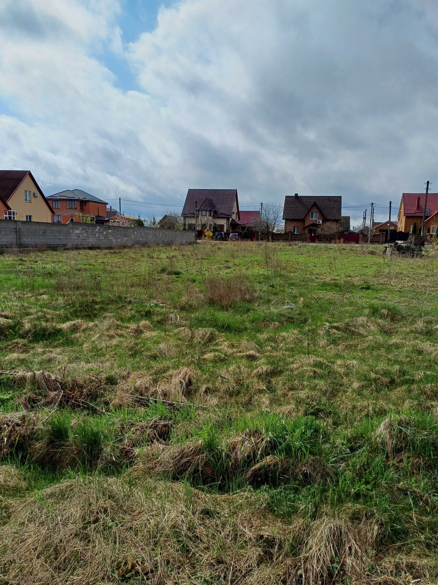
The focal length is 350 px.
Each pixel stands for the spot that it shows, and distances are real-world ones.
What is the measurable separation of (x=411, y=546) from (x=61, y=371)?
4.11 meters

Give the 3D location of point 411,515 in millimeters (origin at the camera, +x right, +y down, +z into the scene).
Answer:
(1350, 1558, 2464)

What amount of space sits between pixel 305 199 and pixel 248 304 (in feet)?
192

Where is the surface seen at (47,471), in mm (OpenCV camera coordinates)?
(-1451, 1511, 2940)

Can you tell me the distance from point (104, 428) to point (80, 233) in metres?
21.9

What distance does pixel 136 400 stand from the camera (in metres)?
4.01

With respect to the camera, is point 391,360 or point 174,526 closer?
point 174,526

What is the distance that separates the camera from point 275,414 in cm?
360

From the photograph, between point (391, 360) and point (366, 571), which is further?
point (391, 360)

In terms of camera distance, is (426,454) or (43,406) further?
(43,406)

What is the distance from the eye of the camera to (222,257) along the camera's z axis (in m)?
18.6

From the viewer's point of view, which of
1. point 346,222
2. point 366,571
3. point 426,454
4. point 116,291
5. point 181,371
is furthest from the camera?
point 346,222

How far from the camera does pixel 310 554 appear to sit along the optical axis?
6.96ft

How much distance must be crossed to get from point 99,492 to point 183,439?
822mm

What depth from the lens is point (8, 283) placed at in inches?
366

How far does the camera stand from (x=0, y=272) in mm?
11041

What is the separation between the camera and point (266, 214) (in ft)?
223

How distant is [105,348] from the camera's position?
5.72m

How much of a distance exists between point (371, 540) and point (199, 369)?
3.08 m

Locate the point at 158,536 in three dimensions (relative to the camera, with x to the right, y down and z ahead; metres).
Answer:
(-0.39, 1.55, 2.21)

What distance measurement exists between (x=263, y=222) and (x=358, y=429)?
62057mm

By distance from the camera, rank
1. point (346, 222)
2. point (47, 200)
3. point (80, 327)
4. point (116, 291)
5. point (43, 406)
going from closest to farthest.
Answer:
point (43, 406), point (80, 327), point (116, 291), point (47, 200), point (346, 222)

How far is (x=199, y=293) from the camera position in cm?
890
